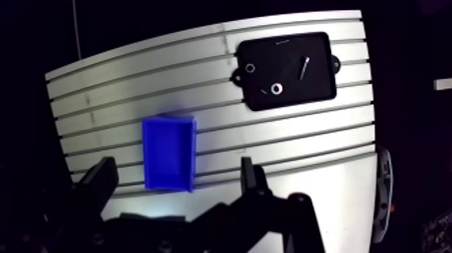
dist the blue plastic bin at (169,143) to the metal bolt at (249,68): 24.1 cm
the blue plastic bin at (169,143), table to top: 7.2 cm
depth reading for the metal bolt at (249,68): 52.4 cm
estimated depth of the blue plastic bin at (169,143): 57.3 cm
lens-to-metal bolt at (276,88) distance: 53.5 cm
